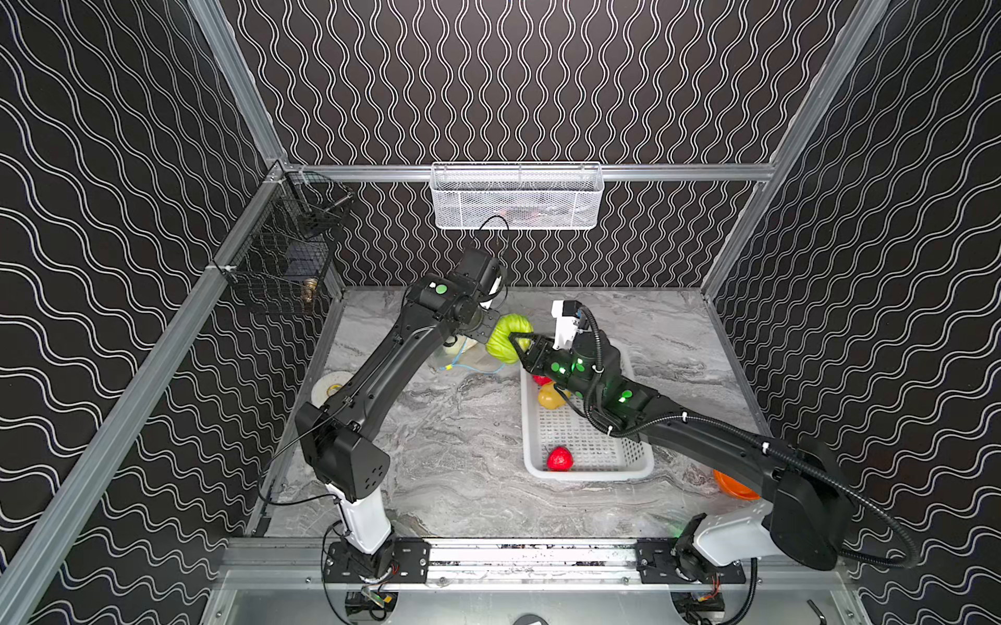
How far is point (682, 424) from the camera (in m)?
0.527
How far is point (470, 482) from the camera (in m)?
0.858
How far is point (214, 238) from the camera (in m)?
0.736
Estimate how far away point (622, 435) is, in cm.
57.4
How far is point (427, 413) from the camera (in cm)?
96.6
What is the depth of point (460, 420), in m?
0.954
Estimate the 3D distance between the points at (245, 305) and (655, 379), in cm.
96.5
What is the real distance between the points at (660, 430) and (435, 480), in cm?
52.9
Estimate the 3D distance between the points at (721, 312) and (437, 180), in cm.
93.3
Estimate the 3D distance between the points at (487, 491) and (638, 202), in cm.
82.5
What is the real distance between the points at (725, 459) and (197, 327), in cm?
82.2
